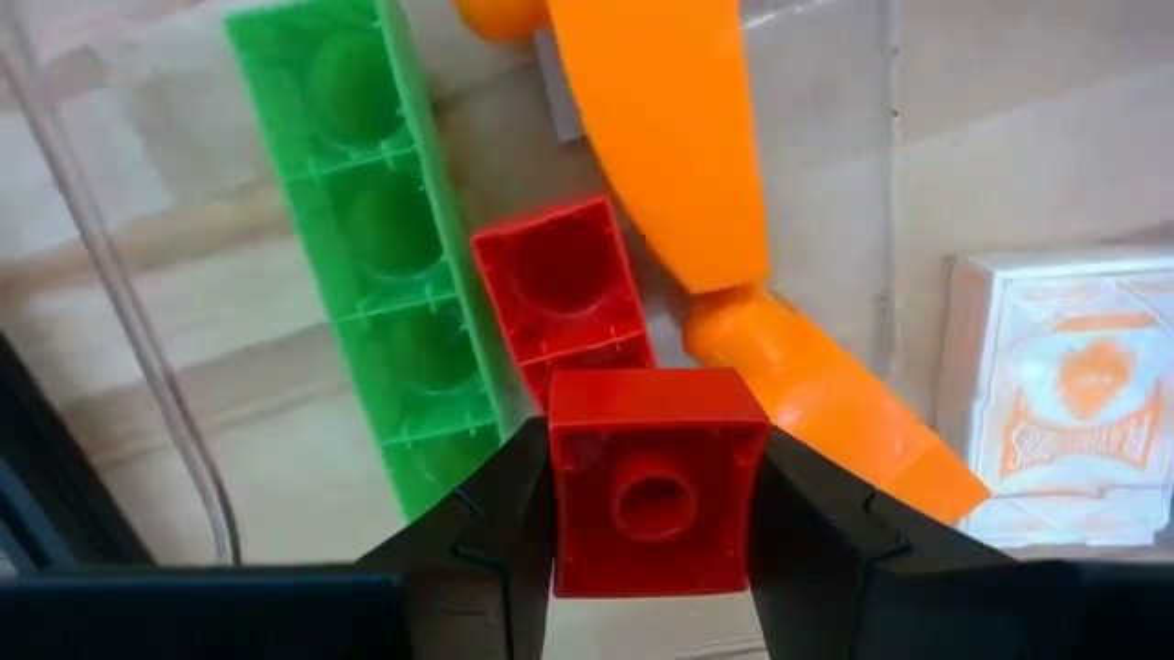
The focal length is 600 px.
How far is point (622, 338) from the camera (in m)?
0.136
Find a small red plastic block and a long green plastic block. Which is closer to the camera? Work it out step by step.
Small red plastic block: at (657, 429), depth ≈ 8.2 cm
Long green plastic block: at (327, 61), depth ≈ 12.4 cm
Depths: 8.2 < 12.4
Closer: small red plastic block
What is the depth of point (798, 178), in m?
0.167
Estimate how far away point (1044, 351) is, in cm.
16.4
